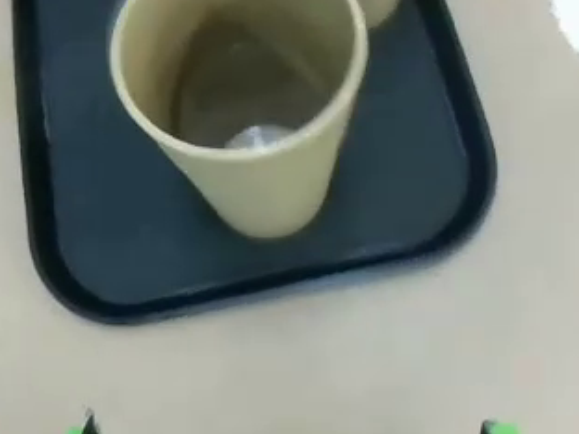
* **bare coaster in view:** 0
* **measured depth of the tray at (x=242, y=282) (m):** 0.356
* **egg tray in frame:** 0
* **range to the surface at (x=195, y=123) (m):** 0.374
